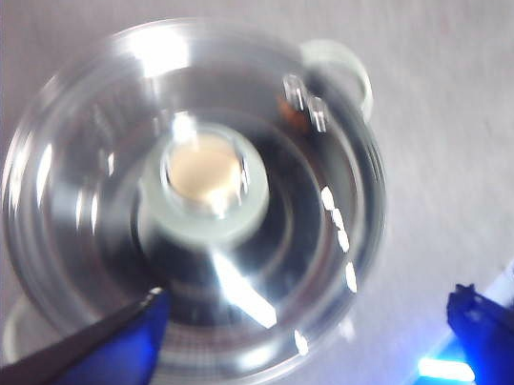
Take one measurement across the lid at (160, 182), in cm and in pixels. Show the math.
Physical size ≈ 24.4 cm
Opposite edges: (18, 127), (367, 264)
Size in the image = sqrt((367 - 18)^2 + (264 - 127)^2) = 375 px
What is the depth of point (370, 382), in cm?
41.6
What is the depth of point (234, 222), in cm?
25.8
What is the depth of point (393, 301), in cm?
44.0
